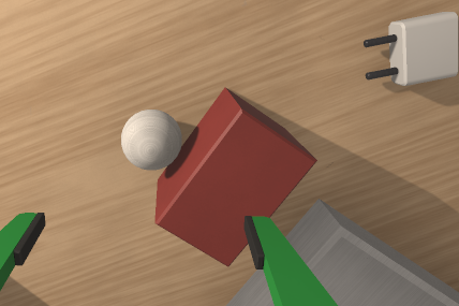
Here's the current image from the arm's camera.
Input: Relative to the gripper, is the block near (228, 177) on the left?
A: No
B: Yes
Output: A: No
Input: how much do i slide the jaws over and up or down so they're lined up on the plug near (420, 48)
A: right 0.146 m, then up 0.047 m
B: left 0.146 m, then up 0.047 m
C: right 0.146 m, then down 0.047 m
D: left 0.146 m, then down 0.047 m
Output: A: right 0.146 m, then up 0.047 m
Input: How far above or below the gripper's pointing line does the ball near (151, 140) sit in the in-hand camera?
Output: up 0.002 m
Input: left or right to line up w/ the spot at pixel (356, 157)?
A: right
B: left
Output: A: right
